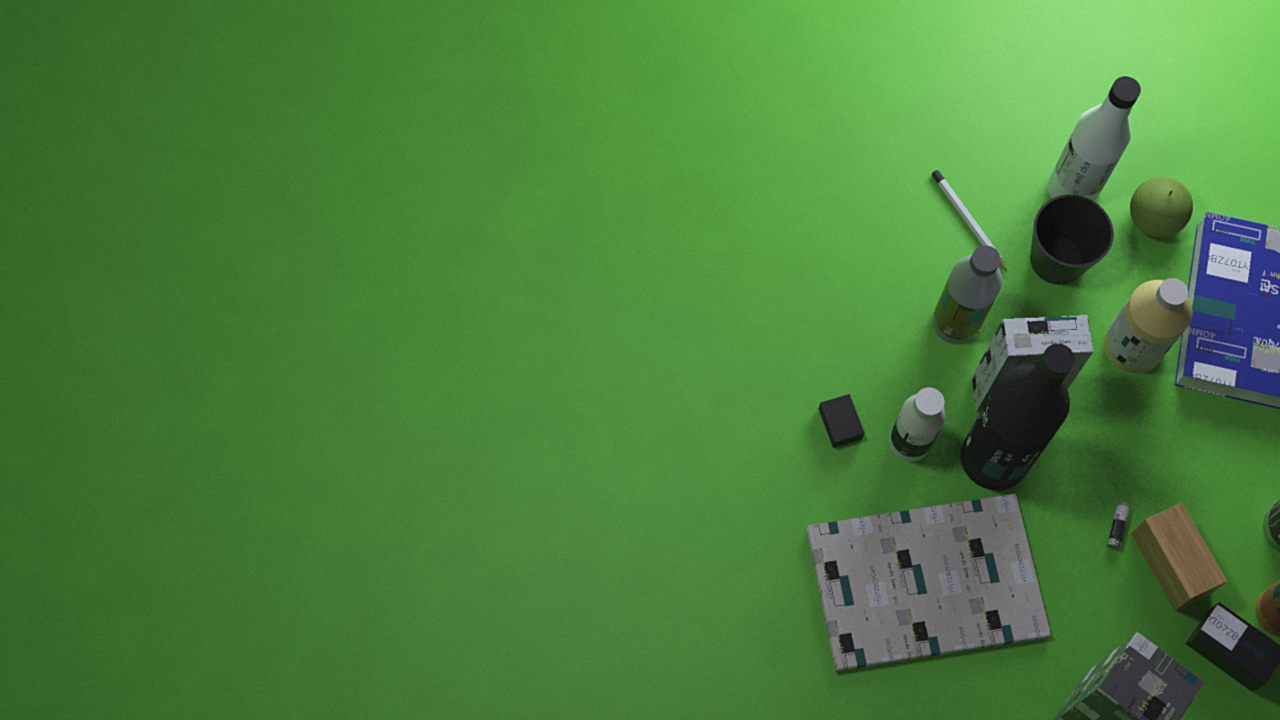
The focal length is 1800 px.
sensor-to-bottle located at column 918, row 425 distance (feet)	6
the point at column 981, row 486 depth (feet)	6
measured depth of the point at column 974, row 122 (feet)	7
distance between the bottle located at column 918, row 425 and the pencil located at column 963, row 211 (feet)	1
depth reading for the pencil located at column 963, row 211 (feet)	7
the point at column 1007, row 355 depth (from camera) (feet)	6
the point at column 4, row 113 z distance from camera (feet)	7
